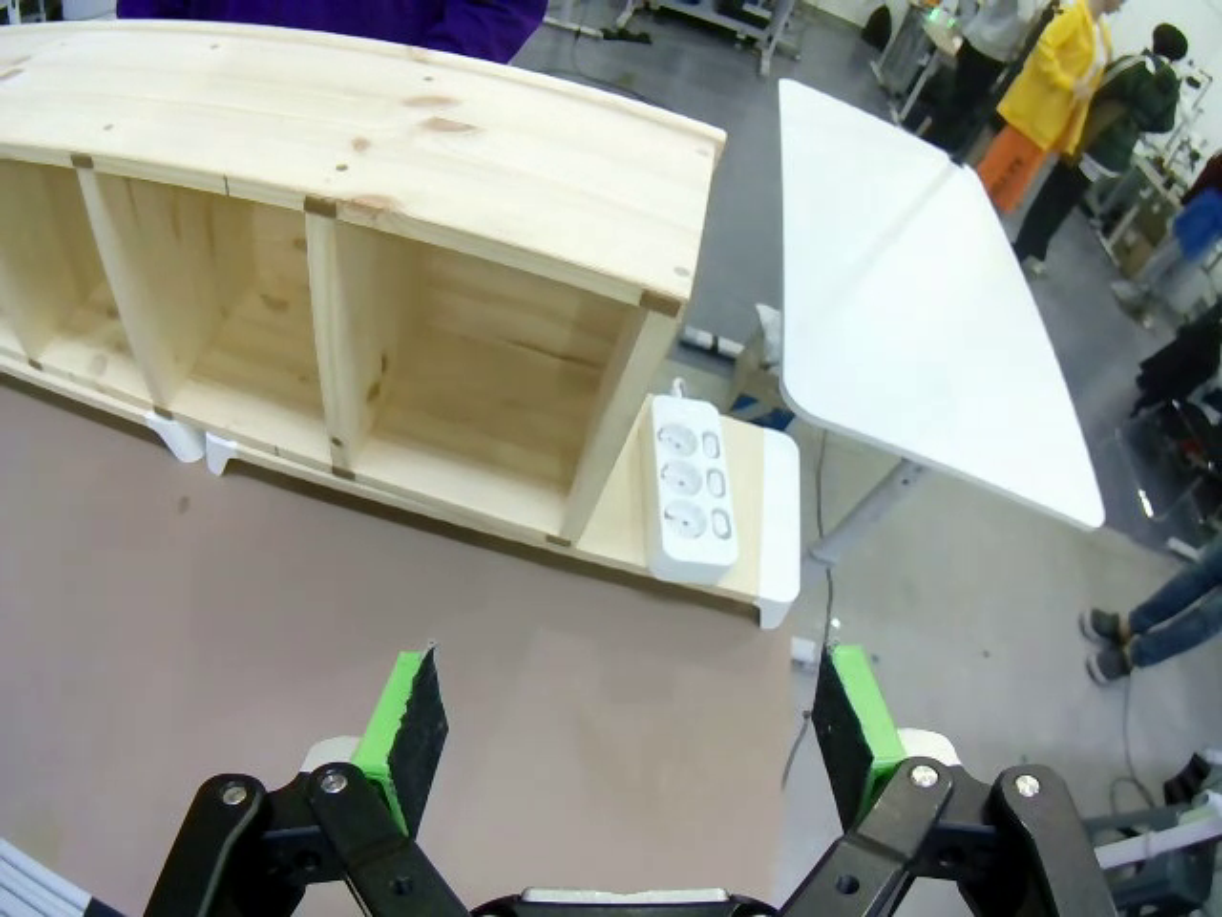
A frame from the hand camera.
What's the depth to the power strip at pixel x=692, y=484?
roughly 59.8 centimetres
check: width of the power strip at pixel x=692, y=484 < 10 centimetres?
yes
